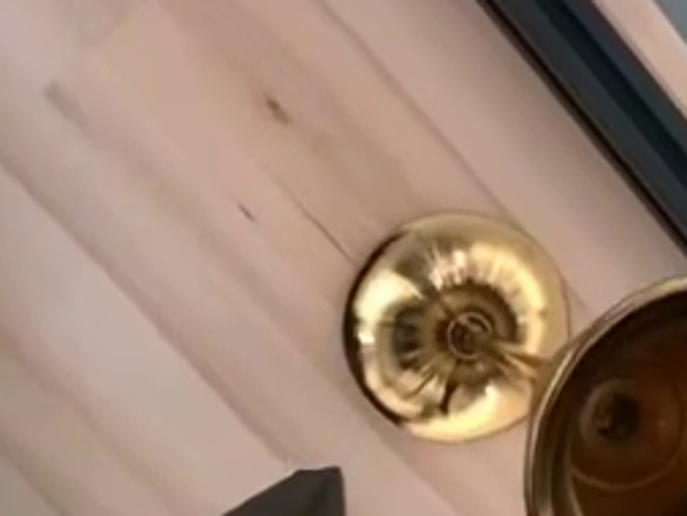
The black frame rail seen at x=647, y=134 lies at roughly 24.1 cm from the camera.
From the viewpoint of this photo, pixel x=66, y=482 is 26.3 cm away.
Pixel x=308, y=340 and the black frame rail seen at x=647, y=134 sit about 11.4 cm from each other.
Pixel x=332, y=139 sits 26.1 cm from the camera.
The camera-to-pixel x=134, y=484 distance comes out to 26.2 cm.
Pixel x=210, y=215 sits 26.2 cm from the camera.
